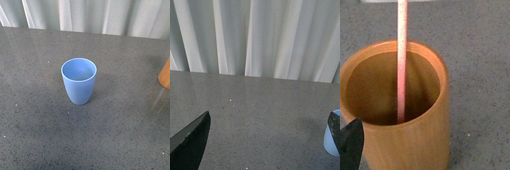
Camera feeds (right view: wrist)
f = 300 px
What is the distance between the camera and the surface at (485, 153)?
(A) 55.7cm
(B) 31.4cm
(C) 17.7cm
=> (B) 31.4cm
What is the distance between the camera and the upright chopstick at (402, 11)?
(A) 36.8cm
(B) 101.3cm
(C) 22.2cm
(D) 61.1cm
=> (C) 22.2cm
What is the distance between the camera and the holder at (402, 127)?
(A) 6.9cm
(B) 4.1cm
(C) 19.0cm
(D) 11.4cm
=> (C) 19.0cm
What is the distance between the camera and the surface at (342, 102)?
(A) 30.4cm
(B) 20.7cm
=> (B) 20.7cm
